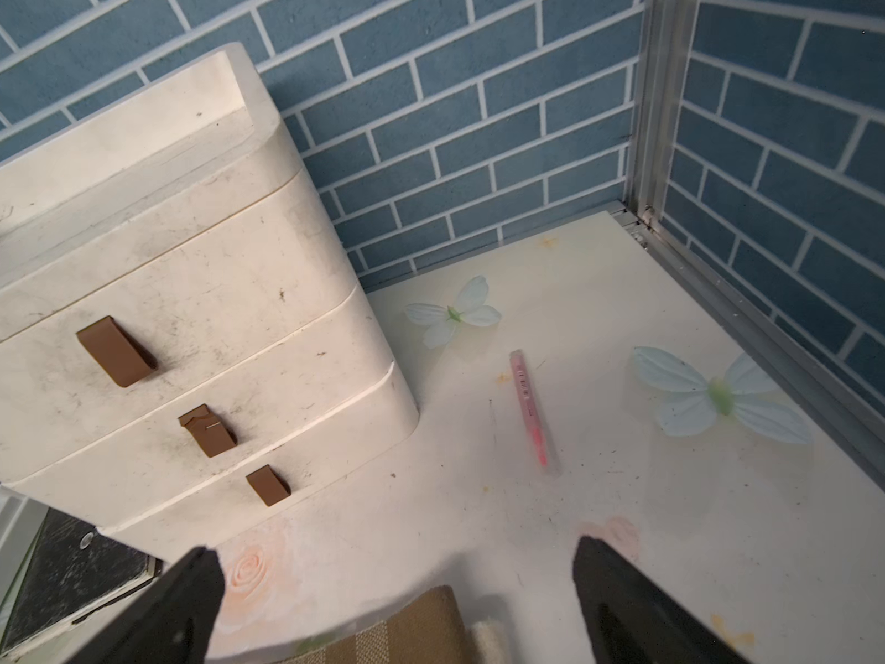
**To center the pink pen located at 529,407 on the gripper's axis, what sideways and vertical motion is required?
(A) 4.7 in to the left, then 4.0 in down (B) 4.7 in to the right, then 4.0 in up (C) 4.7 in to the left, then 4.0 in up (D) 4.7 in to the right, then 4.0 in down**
(D) 4.7 in to the right, then 4.0 in down

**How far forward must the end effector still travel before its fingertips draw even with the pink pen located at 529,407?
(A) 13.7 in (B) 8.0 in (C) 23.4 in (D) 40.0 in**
(B) 8.0 in

